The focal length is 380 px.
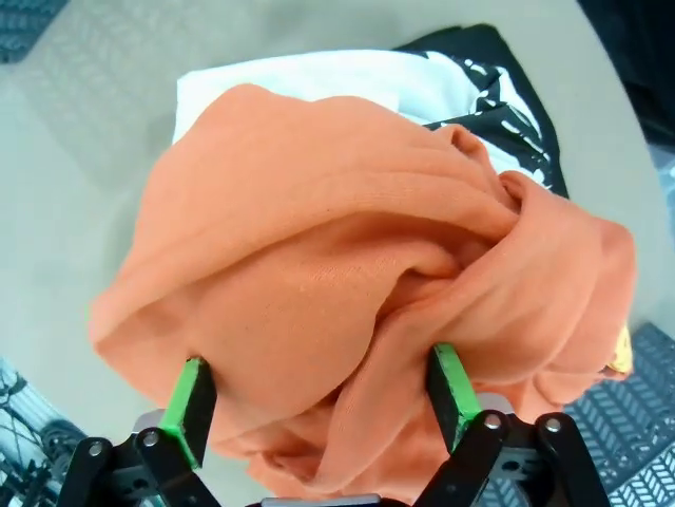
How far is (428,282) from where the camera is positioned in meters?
0.109

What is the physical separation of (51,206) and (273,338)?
0.238 m

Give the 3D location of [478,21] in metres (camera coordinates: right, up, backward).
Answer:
(0.088, 0.153, -0.200)

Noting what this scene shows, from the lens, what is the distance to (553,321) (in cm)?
11.2

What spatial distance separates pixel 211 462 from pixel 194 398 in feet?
0.965

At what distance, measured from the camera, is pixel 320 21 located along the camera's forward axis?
0.199 meters

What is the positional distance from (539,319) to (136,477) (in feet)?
0.421

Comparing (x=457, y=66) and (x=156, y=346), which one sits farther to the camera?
(x=457, y=66)

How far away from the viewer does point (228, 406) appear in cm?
13.8

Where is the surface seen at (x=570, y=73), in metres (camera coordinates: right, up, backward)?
(0.162, 0.132, -0.212)

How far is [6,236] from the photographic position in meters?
0.237

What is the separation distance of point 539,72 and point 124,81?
27.4 cm

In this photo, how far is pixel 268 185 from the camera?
10.0 centimetres

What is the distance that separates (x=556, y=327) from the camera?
0.112 meters

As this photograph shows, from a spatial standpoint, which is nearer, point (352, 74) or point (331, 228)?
point (331, 228)

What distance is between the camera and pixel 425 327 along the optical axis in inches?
4.41

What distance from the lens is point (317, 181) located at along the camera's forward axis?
95mm

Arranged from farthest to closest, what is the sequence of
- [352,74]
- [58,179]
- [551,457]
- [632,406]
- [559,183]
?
[632,406], [58,179], [559,183], [352,74], [551,457]

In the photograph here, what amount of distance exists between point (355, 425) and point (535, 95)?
19.0cm

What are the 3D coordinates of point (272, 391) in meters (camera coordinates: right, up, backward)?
(-0.022, -0.043, -0.124)

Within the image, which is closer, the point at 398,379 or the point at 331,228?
the point at 331,228

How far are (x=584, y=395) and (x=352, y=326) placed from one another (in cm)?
32.3

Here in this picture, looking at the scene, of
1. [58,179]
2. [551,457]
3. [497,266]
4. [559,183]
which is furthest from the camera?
[58,179]
